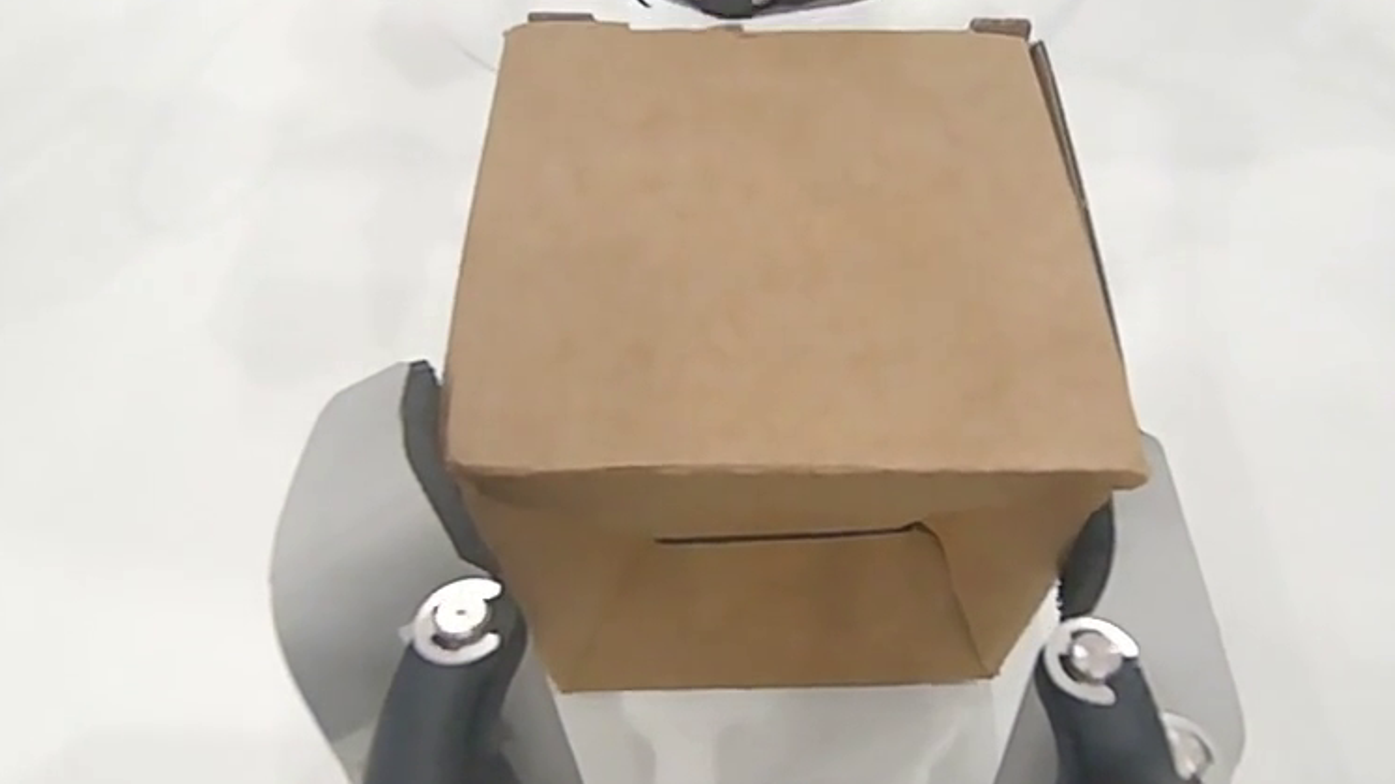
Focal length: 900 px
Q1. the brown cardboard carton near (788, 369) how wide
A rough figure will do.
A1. 8 cm

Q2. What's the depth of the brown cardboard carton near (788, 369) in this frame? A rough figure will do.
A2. 10 cm

